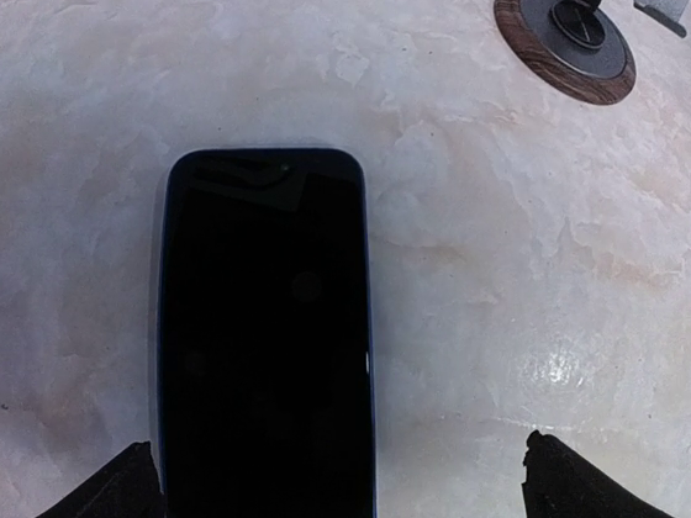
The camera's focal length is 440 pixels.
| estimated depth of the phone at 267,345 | 137 millimeters |
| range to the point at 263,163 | 152 millimeters |
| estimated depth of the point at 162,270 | 140 millimeters |
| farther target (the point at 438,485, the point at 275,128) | the point at 275,128 |
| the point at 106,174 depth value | 154 millimeters |
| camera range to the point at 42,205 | 147 millimeters |
